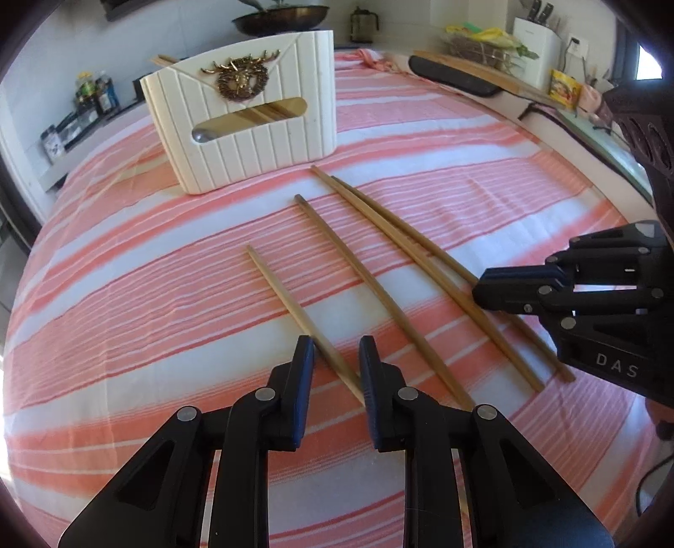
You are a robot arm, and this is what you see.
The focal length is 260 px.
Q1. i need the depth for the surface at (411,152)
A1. Around 23.5 centimetres.

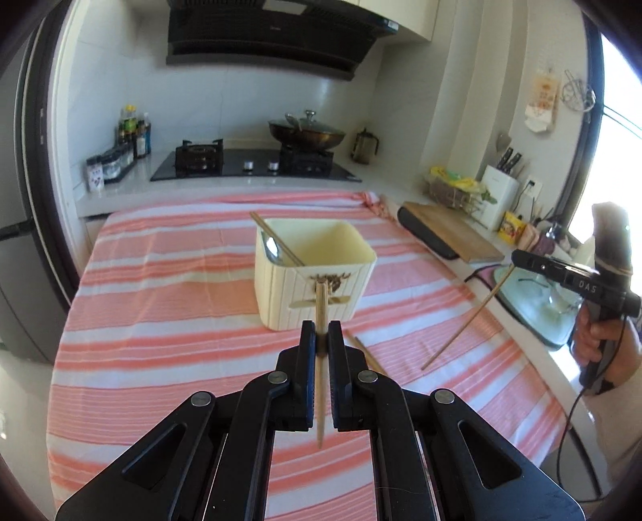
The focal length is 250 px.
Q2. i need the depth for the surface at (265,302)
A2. Around 34.2 centimetres.

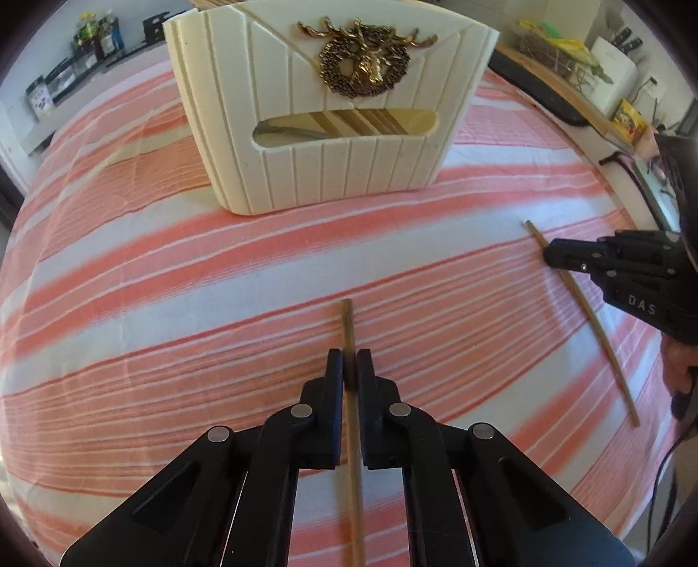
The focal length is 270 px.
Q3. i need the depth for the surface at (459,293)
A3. Around 14.7 centimetres.

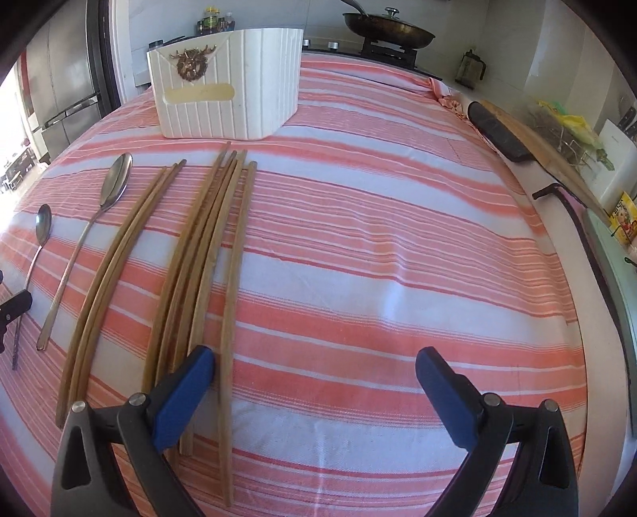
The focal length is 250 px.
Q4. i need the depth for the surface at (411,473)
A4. Around 8.3 centimetres.

